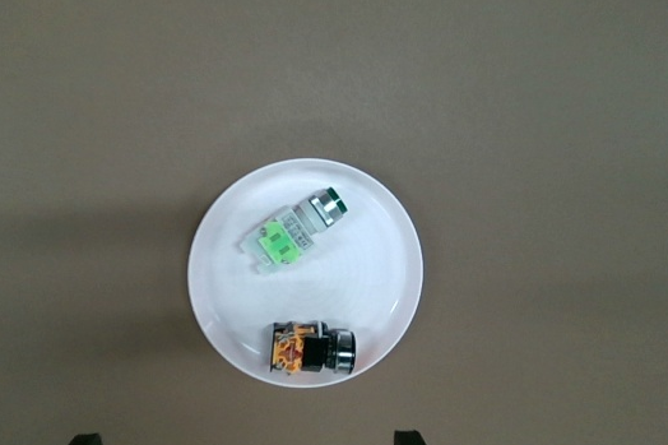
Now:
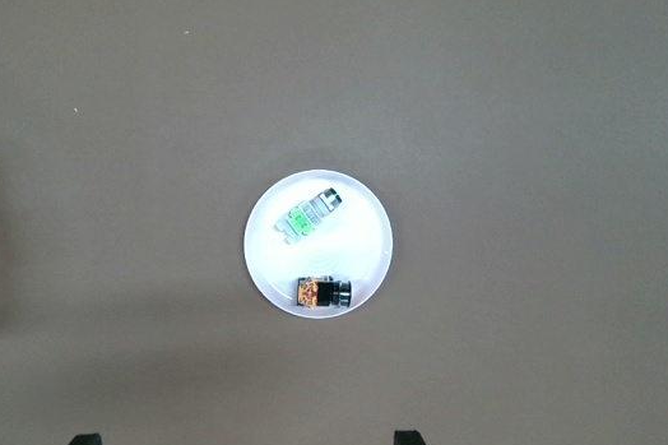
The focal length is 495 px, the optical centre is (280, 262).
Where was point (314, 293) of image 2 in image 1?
[297, 354]
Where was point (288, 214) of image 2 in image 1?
[260, 230]
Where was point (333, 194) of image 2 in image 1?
[333, 199]
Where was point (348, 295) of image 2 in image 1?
[351, 355]
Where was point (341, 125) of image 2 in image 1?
[349, 84]
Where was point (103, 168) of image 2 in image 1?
out of view
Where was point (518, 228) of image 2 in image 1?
[609, 256]
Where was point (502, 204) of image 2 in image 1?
[590, 219]
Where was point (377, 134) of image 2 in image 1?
[407, 101]
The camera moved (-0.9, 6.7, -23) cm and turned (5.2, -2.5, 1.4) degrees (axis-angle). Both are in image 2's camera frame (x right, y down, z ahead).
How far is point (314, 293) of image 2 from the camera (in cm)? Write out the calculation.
Match in image 1: (297, 354)
Lens distortion: small
Corrected for the turn = (297, 354) rotated by (-5.2, 2.5, -1.4) degrees = (322, 401)
Parallax in y = 401 - 293 = 108 px
Pixels from centre = 401 - 262 = 139 px
Depth = (focal length × move down - pixels from centre × move ahead) / parallax = (495 × 6.7 - 139 × (-23)) / 108 = (3316.5 - (-3197)) / 108 = 6513.5 / 108 = 60.3 cm
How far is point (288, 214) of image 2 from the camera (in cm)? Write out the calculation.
Match in image 1: (260, 230)
Lens distortion: small
Corrected for the turn = (260, 230) rotated by (-5.2, 2.5, -1.4) degrees = (281, 275)
Parallax in y = 275 - 214 = 61 px
Pixels from centre = 275 - 262 = 13 px
Depth = (focal length × move down - pixels from centre × move ahead) / parallax = (495 × 6.7 - 13 × (-23)) / 61 = (3316.5 - (-299)) / 61 = 3615.5 / 61 = 59.3 cm
